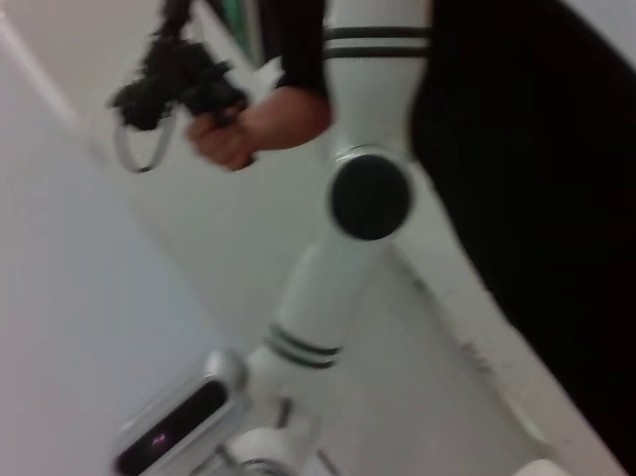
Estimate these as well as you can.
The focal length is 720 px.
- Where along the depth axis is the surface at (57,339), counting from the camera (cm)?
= 78.4
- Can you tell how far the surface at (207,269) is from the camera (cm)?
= 170.6
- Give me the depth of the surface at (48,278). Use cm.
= 78.5
